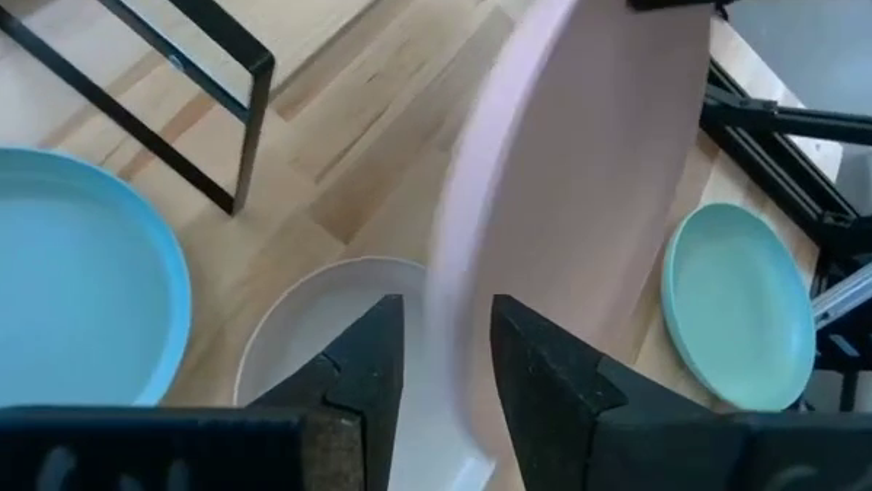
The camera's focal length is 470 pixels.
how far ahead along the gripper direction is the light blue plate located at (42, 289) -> 14.3 cm.
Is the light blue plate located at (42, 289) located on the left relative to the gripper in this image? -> yes
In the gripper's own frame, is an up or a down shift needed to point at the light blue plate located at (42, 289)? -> Down.
